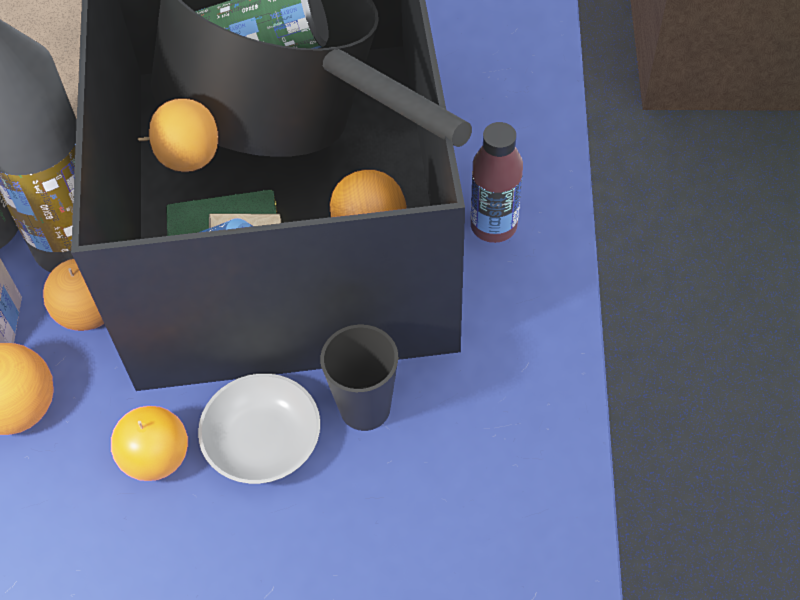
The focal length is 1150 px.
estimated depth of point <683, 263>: 218 centimetres
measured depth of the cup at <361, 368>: 102 centimetres
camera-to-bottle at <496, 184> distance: 105 centimetres
